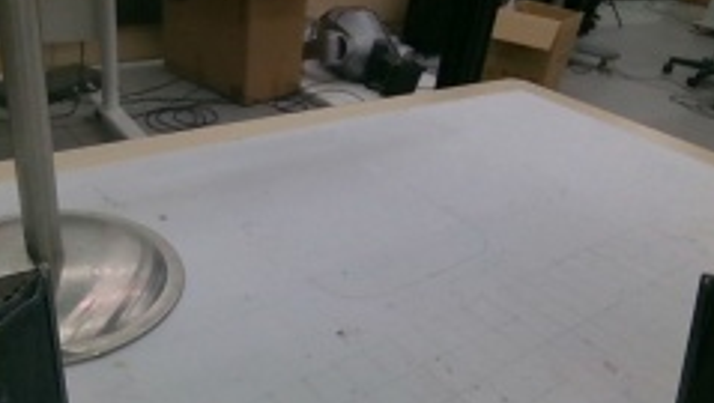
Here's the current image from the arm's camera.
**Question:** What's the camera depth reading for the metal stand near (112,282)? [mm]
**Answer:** 344 mm

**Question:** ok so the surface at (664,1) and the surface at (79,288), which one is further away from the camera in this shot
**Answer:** the surface at (664,1)

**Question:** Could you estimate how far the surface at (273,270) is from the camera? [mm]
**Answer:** 388 mm

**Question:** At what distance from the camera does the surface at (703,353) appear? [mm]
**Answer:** 80 mm

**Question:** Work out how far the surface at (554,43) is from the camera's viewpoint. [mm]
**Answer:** 2689 mm

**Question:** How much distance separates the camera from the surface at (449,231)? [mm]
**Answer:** 465 mm

